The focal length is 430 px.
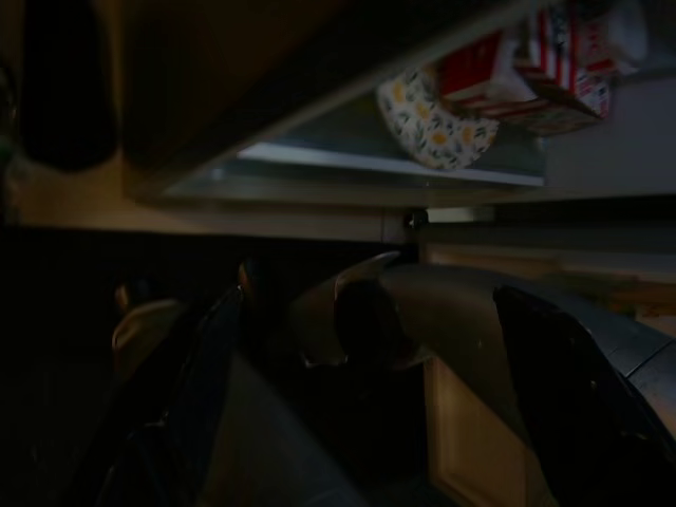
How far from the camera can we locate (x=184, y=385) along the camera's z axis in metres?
0.075

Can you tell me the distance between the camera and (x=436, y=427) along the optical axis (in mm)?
742

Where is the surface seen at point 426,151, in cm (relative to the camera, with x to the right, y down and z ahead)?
(7.5, -9.2, 39.0)

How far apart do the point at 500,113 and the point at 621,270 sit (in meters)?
0.191

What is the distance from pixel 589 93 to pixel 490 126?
88 millimetres

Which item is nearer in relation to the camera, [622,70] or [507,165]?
[622,70]

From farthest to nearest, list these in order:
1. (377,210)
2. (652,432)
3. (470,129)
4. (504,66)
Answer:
(377,210)
(470,129)
(504,66)
(652,432)

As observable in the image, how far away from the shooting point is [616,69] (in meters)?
0.361

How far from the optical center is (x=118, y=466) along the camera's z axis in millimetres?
62

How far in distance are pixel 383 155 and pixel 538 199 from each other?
23.0 centimetres

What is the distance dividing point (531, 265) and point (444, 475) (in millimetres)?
442

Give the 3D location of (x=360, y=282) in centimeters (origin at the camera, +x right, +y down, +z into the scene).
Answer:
(1.5, 2.6, 38.4)

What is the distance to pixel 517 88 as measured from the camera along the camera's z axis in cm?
34.1

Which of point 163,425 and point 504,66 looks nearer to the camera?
point 163,425

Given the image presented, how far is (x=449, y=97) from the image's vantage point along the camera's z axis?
15.01 inches

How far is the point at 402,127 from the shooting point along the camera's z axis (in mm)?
374

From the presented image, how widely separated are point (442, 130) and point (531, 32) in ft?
0.355

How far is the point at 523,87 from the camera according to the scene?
1.121 feet

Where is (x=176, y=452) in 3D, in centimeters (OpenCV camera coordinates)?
(-2.8, 3.3, 7.2)

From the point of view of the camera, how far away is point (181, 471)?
0.073 metres

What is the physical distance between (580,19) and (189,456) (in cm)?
42.5

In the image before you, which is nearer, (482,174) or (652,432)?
(652,432)

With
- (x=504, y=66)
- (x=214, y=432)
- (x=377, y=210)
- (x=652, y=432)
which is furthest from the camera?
(x=377, y=210)
